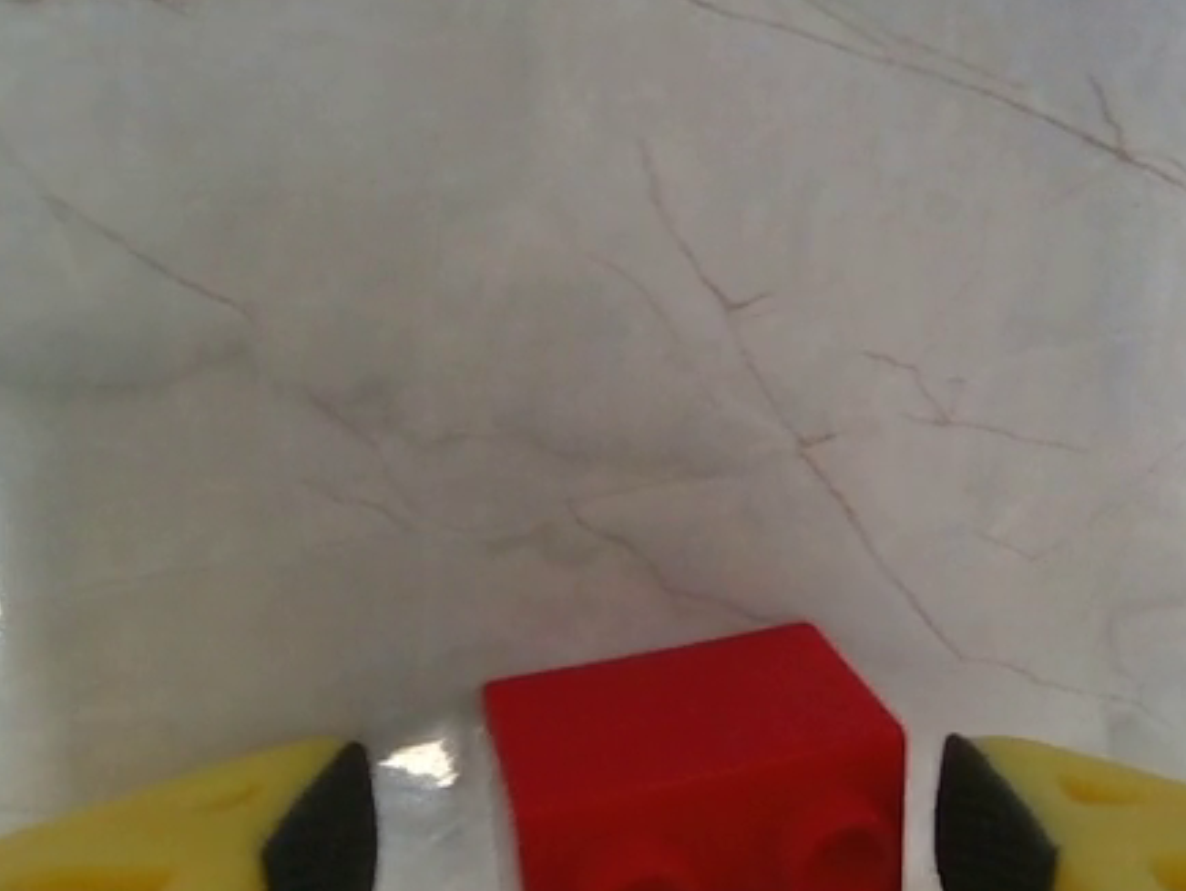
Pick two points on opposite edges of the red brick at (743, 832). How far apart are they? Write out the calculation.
Real size ≈ 3.1 cm
Opposite edges: (515, 832), (903, 832)
Size in the image = 903 - 515 = 388 px
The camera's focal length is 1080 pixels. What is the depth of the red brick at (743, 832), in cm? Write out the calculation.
Distance = focal length * real size / size in the image = 1080 * 3.1 / 388 = 8.6 cm
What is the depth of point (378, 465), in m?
0.09
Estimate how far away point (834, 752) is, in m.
0.08
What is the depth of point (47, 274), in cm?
7.6
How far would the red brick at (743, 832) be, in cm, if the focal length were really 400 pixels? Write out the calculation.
Distance = focal length * real size / size in the image = 400 * 3.1 / 388 = 3.2 cm
